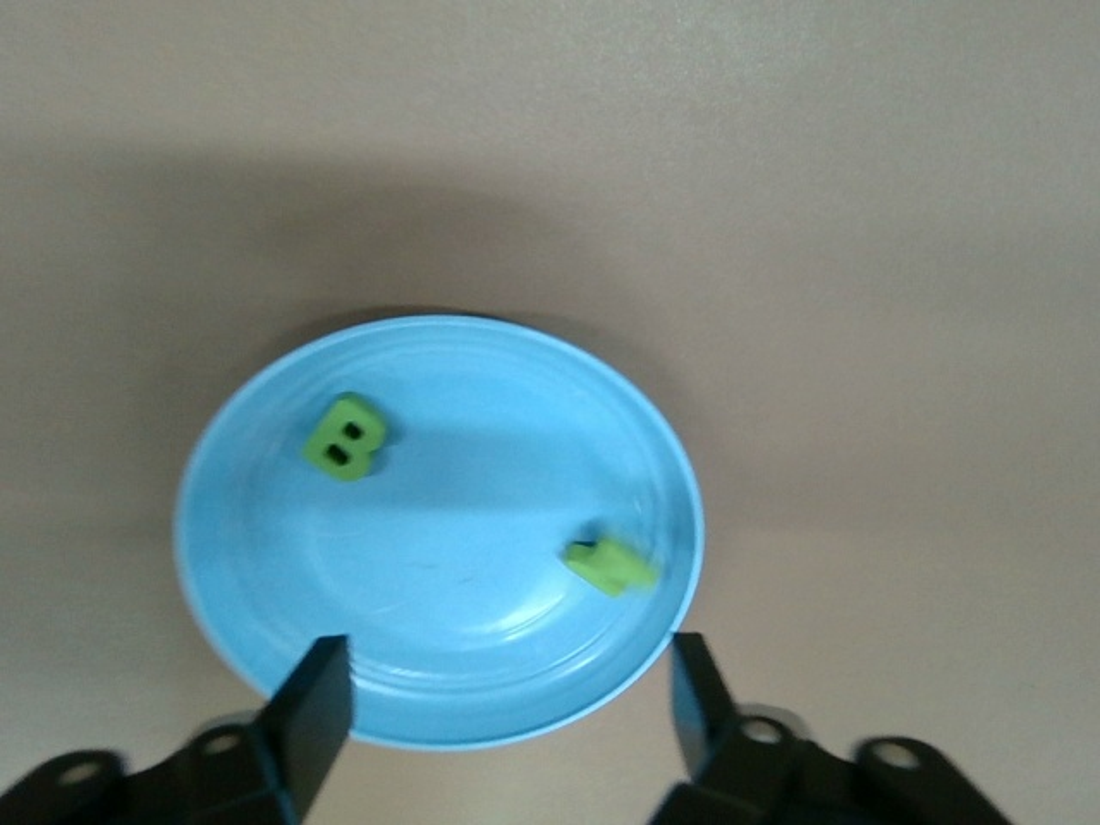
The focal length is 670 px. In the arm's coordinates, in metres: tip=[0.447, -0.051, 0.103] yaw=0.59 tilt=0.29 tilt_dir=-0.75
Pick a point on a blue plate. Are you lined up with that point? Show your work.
Blue plate: pixel (525, 451)
Spot straight below the gripper: (504, 460)
Offset right in the picture ~ 0.009 m
Offset up in the picture ~ 0.004 m
Picture right, in the arm's axes = (cos(yaw), sin(yaw)) = (cos(0.59), sin(0.59)) = (0.831, 0.556)
Picture up, in the arm's axes = (-sin(yaw), cos(yaw)) = (-0.556, 0.831)
Move = offset right * picture right + offset up * picture up = 0.009 * (0.831, 0.556) + 0.004 * (-0.556, 0.831) = (0.005, 0.008) m
Target = tip + move = (0.447, -0.051) + (0.005, 0.008) = (0.452, -0.043) m
Length of the move = sqrt(0.005**2 + 0.008**2) = 0.009 m
Lined up (within 0.02 m)? 0.009 < 0.02, so yes
